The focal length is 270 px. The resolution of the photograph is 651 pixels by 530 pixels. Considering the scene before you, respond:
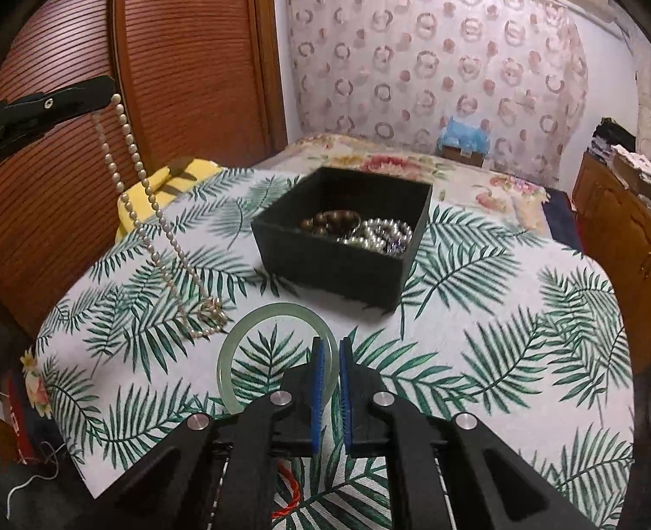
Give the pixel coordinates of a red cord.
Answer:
[290,495]

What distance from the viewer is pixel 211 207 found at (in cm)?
36.7

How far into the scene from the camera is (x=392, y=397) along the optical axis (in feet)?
0.25

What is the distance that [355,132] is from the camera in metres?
2.01

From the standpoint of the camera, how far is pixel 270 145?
1.33m

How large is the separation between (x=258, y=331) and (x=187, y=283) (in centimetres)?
10.8

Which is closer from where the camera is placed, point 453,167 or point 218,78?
point 218,78

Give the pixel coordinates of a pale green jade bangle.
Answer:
(244, 328)

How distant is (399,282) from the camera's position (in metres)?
0.18

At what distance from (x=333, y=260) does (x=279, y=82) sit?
2.28m

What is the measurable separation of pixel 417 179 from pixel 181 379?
1108 millimetres

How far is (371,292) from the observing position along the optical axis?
200 millimetres

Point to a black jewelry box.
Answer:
(346, 257)

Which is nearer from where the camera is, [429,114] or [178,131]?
[178,131]

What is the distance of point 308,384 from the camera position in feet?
0.29

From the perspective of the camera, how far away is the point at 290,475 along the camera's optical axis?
12.0 cm

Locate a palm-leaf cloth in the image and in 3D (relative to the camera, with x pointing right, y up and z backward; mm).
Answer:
(506, 335), at (147, -55, -174)

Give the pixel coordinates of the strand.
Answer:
(150,197)

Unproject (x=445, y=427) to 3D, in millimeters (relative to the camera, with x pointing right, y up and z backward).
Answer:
(37, -49, -64)

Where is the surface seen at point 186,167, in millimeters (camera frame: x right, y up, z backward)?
(-411, 291, -673)

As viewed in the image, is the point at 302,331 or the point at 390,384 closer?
the point at 390,384

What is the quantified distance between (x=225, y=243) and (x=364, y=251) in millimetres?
186
